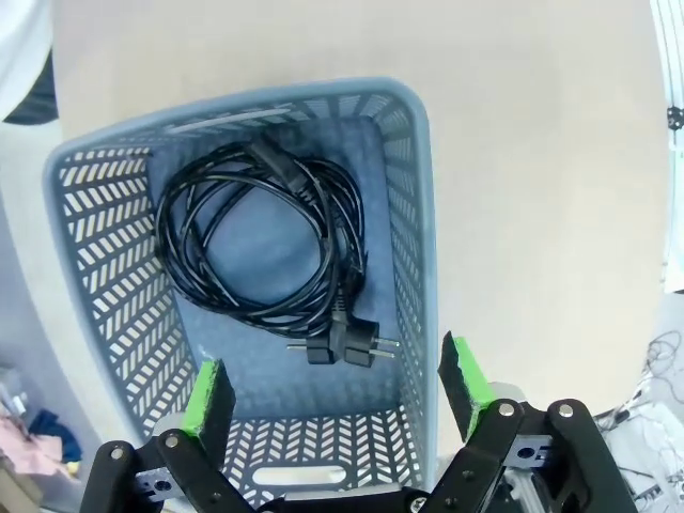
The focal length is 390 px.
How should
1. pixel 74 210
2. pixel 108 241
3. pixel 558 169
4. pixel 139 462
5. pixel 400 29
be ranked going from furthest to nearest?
pixel 558 169, pixel 400 29, pixel 108 241, pixel 74 210, pixel 139 462

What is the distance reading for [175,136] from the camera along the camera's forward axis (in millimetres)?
243

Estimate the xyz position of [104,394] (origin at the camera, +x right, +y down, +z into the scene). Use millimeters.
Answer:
(-1151, 635, 1534)

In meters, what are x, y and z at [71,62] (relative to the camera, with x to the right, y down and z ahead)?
(-0.258, -0.189, 0.265)

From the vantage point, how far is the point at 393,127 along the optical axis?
224mm

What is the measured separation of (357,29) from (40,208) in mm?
1595

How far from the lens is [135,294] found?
27.3 cm

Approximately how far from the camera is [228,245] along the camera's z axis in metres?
0.323

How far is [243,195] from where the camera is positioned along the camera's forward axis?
30.4 cm

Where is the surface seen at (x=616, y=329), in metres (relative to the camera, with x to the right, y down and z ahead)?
(0.303, 0.075, 0.353)

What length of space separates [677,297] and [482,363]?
1695 mm

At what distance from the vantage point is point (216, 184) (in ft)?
0.961

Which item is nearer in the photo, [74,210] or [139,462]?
[139,462]

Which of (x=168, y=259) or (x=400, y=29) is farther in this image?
(x=168, y=259)

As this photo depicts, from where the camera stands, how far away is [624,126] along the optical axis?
0.927ft

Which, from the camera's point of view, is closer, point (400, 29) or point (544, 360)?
point (400, 29)

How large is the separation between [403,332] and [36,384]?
7.240 feet

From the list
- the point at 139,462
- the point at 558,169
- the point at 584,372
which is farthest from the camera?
the point at 584,372

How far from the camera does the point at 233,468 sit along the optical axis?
1.054 ft

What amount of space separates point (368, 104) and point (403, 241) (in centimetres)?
9.0

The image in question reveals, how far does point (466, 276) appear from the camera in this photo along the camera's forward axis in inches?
13.13

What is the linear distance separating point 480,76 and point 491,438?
0.282 meters

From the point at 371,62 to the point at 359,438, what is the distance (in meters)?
0.330
